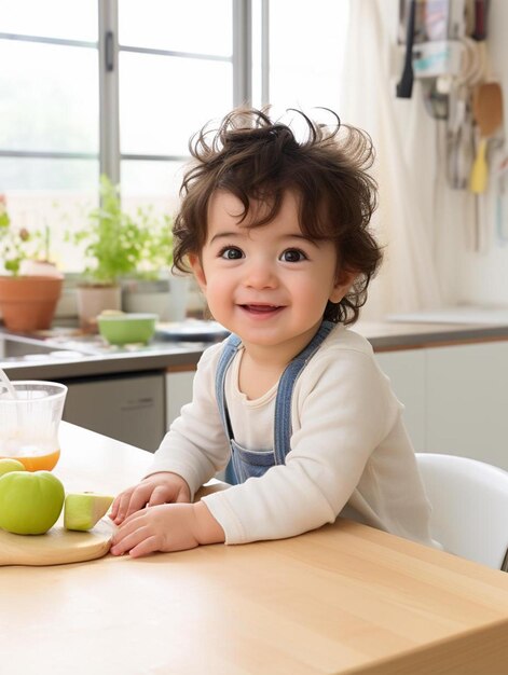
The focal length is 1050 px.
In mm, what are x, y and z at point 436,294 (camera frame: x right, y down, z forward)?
(609, -142, 3510)

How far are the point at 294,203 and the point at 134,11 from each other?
7.57 ft

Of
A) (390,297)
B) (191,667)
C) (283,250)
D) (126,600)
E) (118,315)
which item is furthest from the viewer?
(390,297)

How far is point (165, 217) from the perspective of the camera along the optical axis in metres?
3.21

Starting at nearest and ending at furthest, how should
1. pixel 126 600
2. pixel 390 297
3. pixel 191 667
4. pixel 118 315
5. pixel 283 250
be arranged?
1. pixel 191 667
2. pixel 126 600
3. pixel 283 250
4. pixel 118 315
5. pixel 390 297

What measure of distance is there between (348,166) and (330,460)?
339 mm

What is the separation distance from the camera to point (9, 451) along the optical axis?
4.10ft

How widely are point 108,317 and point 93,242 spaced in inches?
20.0

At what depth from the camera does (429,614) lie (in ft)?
2.61

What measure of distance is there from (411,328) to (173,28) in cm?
122

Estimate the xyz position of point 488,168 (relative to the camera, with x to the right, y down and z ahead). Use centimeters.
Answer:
(80, -58, 360)

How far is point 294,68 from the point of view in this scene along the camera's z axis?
3.48m

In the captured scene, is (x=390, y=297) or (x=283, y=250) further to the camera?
(x=390, y=297)

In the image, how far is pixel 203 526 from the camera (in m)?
0.99

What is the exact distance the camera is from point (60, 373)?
2.20m

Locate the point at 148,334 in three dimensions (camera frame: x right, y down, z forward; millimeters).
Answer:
(-276, -7, 2740)

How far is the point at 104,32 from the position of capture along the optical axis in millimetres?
3150

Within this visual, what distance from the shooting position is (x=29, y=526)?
3.19 ft

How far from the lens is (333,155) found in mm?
1170

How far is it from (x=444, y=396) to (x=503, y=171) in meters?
1.02

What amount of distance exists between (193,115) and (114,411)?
1390mm

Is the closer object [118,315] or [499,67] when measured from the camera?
[118,315]

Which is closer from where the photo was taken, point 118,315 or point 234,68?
point 118,315
